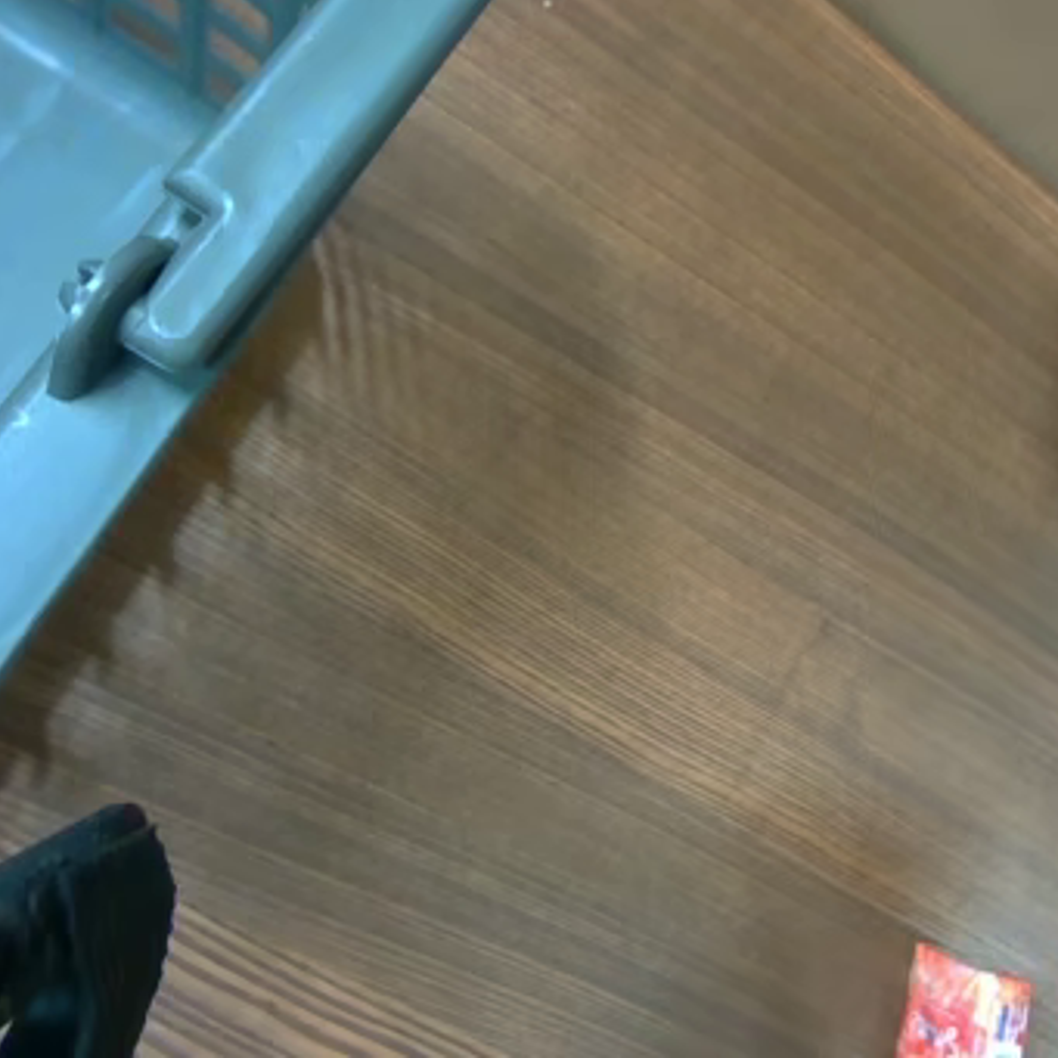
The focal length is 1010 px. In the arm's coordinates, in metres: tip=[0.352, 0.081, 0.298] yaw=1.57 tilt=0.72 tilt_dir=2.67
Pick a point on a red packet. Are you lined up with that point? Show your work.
Red packet: pixel (963, 1006)
Going straight down, the gripper lands at: (360, 721)
Gap right in the image ≈ 0.276 m
Gap up in the image ≈ -0.131 m
Image right, in the arm's axes = (cos(yaw), sin(yaw)) = (cos(1.57), sin(1.57)) = (0.001, 1.000)
Image up, in the arm's axes = (-sin(yaw), cos(yaw)) = (-1.000, 0.001)
Move = gap right * image right + gap up * image up = 0.276 * (0.001, 1.000) + (-0.131) * (-1.000, 0.001) = (0.131, 0.276) m
Goal = tip + move = (0.352, 0.081) + (0.131, 0.276) = (0.483, 0.357) m
Length of the move = sqrt(0.131^2 + 0.276^2) = 0.306 m
Lined up (within 0.02 m)? 0.306 >= 0.02, so no
